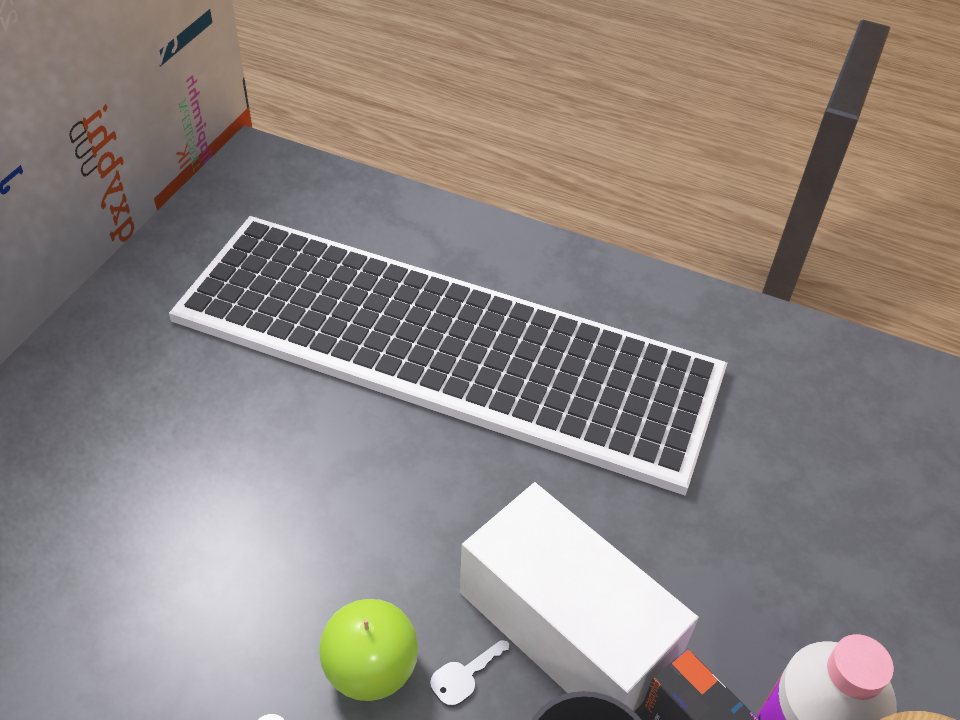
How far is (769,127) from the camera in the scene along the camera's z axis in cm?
231.2

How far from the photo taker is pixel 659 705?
0.594m

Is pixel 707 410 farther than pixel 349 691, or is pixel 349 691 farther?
pixel 707 410

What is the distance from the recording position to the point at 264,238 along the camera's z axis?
0.887 meters

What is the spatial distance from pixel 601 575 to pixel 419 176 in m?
1.624

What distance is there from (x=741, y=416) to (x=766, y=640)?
187 millimetres

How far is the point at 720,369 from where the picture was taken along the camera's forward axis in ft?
2.661

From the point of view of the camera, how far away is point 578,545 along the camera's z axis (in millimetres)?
643

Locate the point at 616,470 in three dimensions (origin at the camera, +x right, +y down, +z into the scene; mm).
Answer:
(101, 82, 756)

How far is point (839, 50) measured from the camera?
2.530m

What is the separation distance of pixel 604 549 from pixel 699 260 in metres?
1.455

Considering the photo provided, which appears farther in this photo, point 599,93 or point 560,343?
point 599,93

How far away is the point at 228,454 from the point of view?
758 millimetres

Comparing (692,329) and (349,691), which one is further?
(692,329)

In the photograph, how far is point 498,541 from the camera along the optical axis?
64.3 centimetres

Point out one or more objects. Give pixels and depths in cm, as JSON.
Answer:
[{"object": "key", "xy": [462, 676], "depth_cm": 64.9}, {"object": "bottle", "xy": [834, 683], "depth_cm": 53.3}]

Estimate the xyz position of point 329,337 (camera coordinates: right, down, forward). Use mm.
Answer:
(-120, -18, 814)

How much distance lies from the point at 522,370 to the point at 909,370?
12.59 inches
